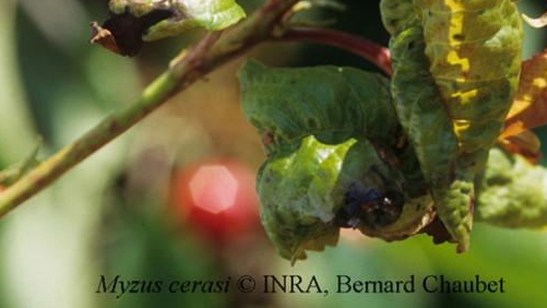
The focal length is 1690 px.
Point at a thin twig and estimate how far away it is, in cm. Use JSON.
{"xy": [342, 44], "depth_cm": 36.2}
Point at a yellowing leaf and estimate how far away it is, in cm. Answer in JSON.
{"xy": [471, 68], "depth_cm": 31.8}
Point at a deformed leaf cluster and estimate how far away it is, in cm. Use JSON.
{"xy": [426, 7], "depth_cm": 31.9}
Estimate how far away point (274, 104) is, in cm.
34.8
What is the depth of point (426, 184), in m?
0.33
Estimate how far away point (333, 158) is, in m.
0.33
